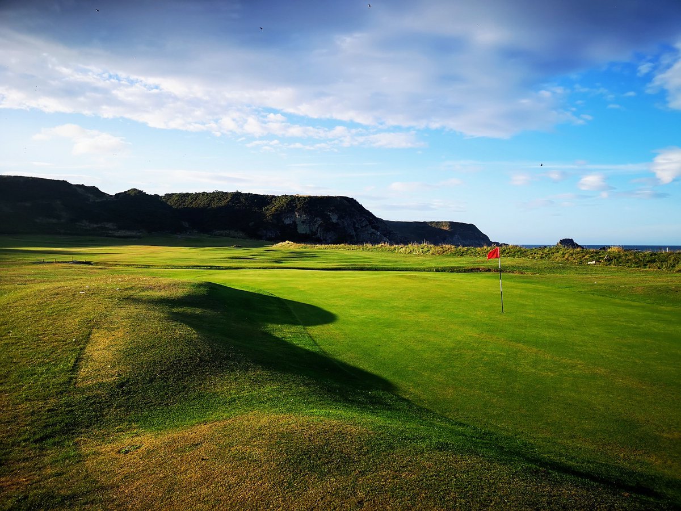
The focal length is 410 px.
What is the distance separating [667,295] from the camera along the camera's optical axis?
816 inches

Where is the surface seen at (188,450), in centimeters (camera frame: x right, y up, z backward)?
(-205, -263, -548)

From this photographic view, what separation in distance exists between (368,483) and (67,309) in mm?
10973

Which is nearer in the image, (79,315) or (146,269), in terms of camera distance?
(79,315)

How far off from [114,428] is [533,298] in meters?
19.0

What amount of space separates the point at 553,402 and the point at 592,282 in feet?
67.3

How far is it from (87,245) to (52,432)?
6687cm

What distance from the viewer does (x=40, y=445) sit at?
18.5 ft

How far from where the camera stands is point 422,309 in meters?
17.5

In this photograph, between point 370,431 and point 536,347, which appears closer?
point 370,431

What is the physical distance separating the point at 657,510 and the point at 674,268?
121 feet

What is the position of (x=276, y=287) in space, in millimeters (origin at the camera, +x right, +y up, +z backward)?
(-3854, -1918, -24281)

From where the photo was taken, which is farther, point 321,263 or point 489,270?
point 321,263

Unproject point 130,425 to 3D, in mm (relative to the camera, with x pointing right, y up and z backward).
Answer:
(-3296, -2672, -6379)

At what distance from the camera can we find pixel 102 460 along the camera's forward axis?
530 centimetres

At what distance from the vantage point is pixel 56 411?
6.57 metres

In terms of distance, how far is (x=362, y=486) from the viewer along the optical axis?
15.6 ft

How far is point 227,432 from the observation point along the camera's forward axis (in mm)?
6020

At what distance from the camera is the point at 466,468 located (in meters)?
5.27

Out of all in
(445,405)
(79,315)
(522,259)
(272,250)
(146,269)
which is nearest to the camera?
(445,405)

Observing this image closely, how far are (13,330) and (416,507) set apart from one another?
414 inches

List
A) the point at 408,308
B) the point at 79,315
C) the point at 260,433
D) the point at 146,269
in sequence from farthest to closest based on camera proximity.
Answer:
the point at 146,269
the point at 408,308
the point at 79,315
the point at 260,433

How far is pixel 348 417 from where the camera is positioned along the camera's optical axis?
694cm
